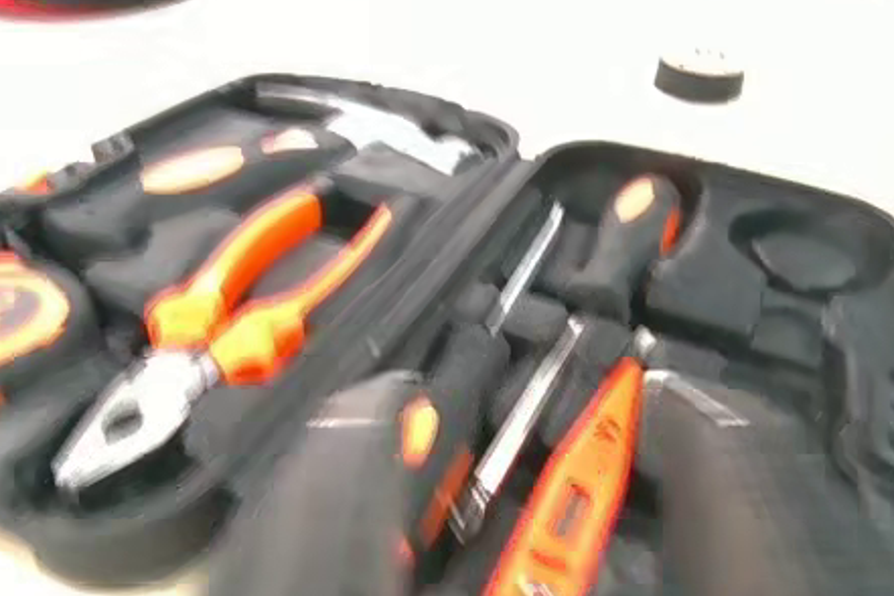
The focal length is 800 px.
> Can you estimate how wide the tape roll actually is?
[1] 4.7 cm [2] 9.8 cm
1
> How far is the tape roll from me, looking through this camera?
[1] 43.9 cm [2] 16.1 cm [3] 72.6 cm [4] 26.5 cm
1
